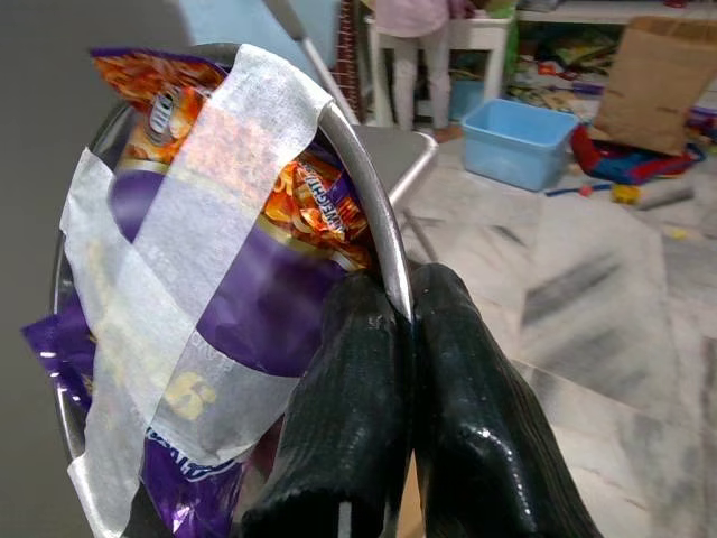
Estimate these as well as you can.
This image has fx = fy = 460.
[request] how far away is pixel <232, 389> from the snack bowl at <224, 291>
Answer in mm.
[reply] 26
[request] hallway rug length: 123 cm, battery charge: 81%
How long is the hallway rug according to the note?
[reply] 123 cm
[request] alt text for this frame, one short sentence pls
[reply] Black gripper fingers at the rim of a metal bowl with purple snack packets and white strips, in a room with a marble-look floor.
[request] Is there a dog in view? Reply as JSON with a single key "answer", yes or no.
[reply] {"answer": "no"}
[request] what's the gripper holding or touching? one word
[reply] bowl
